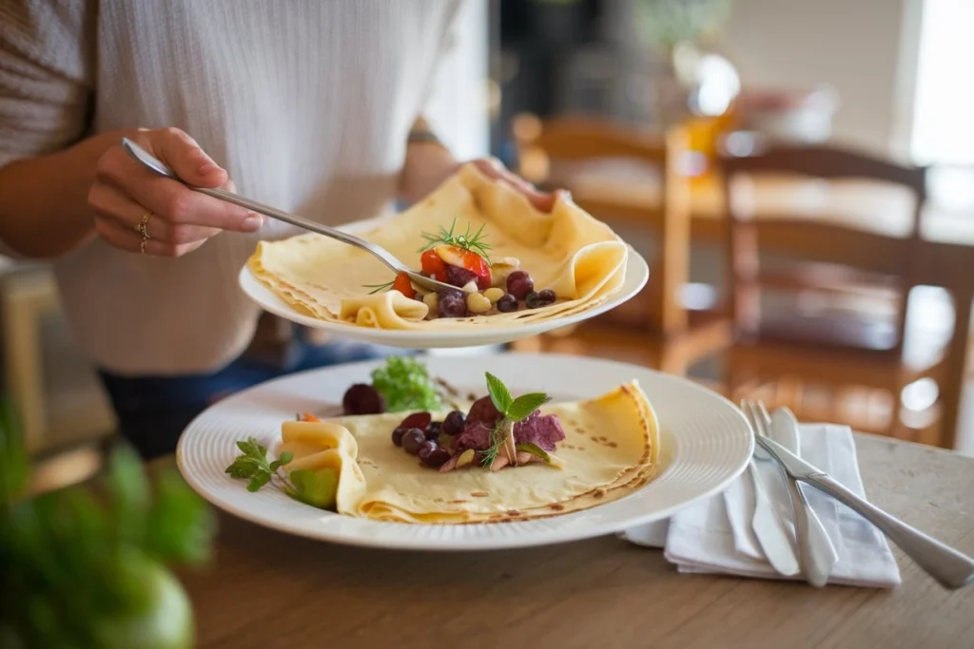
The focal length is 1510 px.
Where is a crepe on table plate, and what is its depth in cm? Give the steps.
Location: (484, 492)
Edges: (288, 467), (656, 454)
Size in pixels = √((656 - 288)² + (467 - 454)²) = 368 px
Real size ≈ 19.4 cm
Depth = focal length × real size / size in pixels = 1510 × 19.4 / 368 = 79.6 cm
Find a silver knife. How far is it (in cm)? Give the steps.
Location: (803, 511)
Edges: (779, 408), (824, 584)
Size in pixels = √((824 - 779)² + (584 - 408)²) = 182 px
Real size ≈ 9.0 cm
Depth = focal length × real size / size in pixels = 1510 × 9.0 / 182 = 74.7 cm
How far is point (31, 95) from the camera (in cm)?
92.2
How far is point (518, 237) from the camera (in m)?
0.929
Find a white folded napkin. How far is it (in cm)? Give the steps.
Location: (734, 510)
Edges: (619, 535), (857, 514)
Size in pixels = √((857 - 619)² + (535 - 514)²) = 239 px
Real size ≈ 12.0 cm
Depth = focal length × real size / size in pixels = 1510 × 12.0 / 239 = 75.8 cm
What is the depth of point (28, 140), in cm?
95.7
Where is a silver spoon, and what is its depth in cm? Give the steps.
Location: (288, 219)
Edges: (122, 146), (455, 289)
Size in pixels = √((455 - 122)² + (289 - 146)²) = 362 px
Real size ≈ 19.2 cm
Depth = focal length × real size / size in pixels = 1510 × 19.2 / 362 = 80.1 cm
